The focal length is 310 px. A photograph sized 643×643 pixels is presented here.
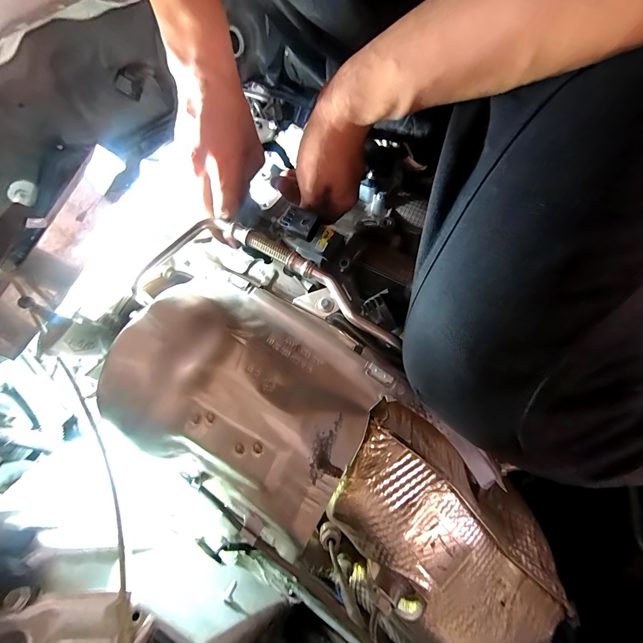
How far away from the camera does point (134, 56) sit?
0.51 m

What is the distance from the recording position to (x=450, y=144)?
22.4 centimetres

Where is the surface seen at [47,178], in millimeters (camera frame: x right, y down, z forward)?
(-411, -214, 462)

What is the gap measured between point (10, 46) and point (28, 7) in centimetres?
5.8

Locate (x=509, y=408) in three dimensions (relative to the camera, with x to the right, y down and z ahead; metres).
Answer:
(0.097, 0.045, 0.159)

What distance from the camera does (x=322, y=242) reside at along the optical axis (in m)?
0.29

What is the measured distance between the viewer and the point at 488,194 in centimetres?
19.0

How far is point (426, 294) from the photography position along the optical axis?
0.20 m

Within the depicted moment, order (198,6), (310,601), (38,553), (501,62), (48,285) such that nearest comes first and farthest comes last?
(501,62), (38,553), (198,6), (48,285), (310,601)

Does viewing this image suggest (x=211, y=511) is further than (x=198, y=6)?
Yes

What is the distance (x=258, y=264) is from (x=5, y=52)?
0.44 metres

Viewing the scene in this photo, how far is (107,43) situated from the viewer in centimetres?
47.8

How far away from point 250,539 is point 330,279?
21.5 centimetres

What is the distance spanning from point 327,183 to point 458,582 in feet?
1.11

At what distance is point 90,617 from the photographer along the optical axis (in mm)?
224

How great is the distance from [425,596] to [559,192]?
0.29m

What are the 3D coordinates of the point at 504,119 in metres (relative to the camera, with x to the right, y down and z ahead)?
(0.121, -0.134, 0.205)

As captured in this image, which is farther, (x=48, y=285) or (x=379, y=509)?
(x=48, y=285)

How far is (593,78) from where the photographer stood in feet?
0.56

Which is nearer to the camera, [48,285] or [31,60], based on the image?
[48,285]

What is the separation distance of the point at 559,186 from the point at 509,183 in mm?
25

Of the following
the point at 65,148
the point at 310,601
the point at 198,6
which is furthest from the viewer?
the point at 65,148

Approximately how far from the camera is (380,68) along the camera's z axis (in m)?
0.21
